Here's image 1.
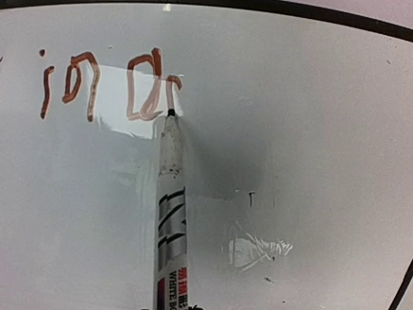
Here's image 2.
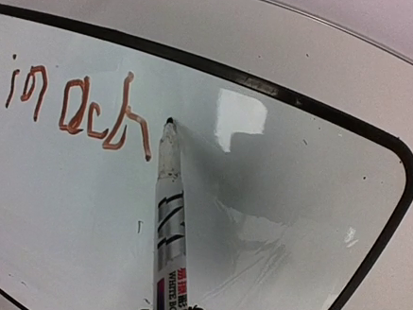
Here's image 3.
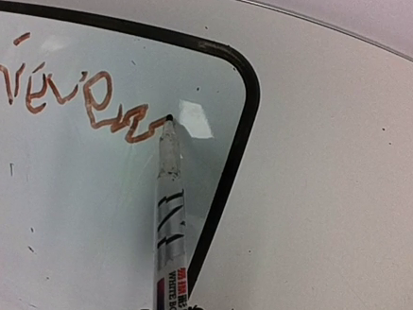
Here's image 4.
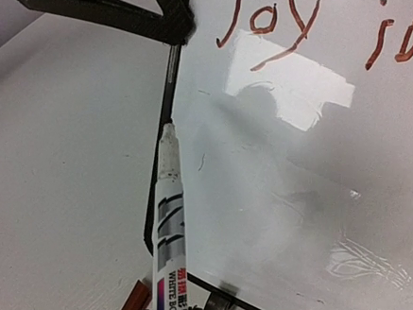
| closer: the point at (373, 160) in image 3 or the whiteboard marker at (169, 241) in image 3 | whiteboard marker at (169, 241) in image 3 |
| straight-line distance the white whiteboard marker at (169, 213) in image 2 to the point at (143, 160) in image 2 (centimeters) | 5 |
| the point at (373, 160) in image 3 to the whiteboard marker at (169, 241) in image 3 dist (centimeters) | 33 |
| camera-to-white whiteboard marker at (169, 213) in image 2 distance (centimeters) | 11 |
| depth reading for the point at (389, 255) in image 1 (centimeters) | 15 |
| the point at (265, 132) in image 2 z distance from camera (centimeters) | 13 |
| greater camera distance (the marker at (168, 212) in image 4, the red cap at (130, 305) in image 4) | red cap |
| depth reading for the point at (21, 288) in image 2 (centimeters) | 21 |
